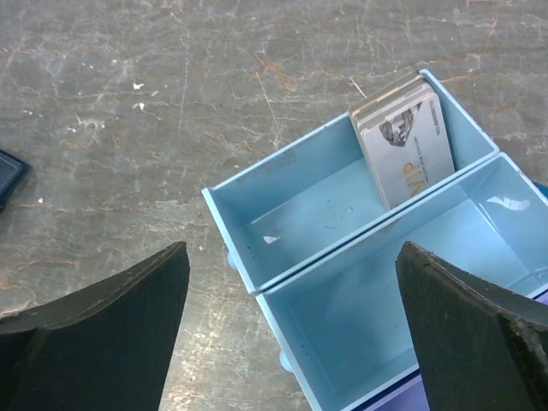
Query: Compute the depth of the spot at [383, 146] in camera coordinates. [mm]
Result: 230 millimetres.
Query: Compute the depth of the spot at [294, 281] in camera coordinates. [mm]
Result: 213 millimetres.
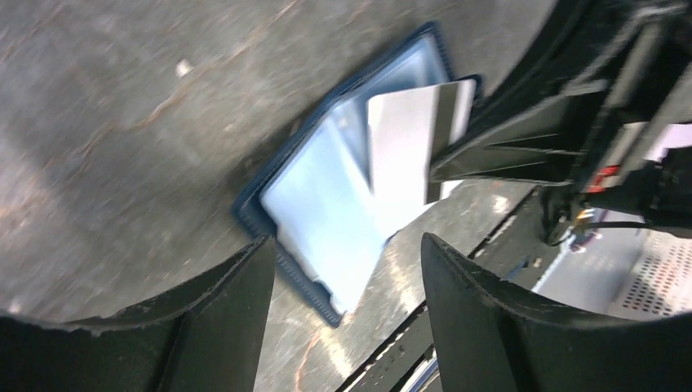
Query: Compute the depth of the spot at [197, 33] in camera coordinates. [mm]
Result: 141 millimetres.
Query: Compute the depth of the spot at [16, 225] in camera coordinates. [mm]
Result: 119 millimetres.
